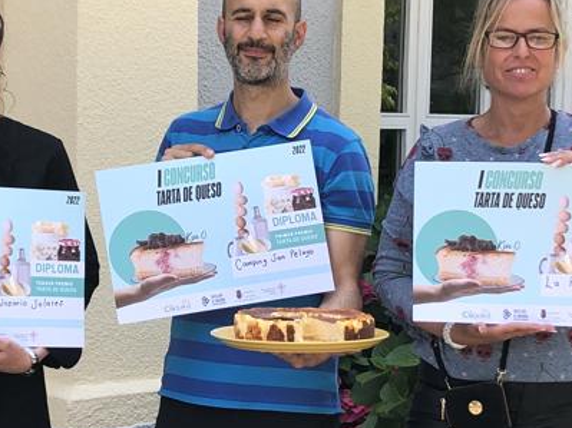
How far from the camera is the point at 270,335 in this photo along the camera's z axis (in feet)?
9.37

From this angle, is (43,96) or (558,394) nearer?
(558,394)

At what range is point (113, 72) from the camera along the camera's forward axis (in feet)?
14.7

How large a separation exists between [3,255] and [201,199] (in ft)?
1.85

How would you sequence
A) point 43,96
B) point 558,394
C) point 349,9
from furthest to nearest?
1. point 349,9
2. point 43,96
3. point 558,394

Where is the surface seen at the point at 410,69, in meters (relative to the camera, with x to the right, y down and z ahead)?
(0.66, -0.77, 6.10)

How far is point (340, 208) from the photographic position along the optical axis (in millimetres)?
3088

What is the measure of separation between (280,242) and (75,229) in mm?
547

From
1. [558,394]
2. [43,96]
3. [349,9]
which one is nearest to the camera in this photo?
[558,394]

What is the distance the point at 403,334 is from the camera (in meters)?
4.60

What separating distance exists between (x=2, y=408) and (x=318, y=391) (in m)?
0.85

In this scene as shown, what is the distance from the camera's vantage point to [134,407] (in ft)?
15.0

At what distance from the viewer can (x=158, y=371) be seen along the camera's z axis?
4691mm

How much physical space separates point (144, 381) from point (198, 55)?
4.73ft

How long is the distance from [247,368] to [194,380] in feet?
0.50

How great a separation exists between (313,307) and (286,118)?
53 centimetres

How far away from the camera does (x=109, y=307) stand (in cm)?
452

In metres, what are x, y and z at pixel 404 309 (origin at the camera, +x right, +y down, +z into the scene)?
(0.31, 0.25, 3.02)

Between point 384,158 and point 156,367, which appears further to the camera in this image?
point 384,158

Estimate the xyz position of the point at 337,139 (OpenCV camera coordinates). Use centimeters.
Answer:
(14, -20, 312)

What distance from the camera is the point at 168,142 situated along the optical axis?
10.9 feet

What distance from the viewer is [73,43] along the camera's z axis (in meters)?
4.39

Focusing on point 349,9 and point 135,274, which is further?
point 349,9
